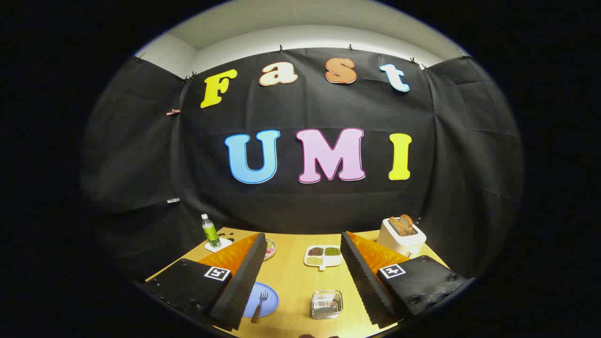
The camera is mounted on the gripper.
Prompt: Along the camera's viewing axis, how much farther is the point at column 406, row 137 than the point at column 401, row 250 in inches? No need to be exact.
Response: roughly 15 inches

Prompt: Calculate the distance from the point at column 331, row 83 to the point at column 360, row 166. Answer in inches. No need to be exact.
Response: roughly 23 inches

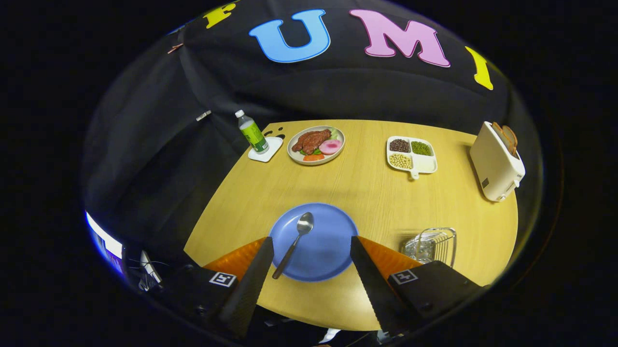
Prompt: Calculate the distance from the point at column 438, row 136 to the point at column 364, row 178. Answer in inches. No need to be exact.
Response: roughly 15 inches

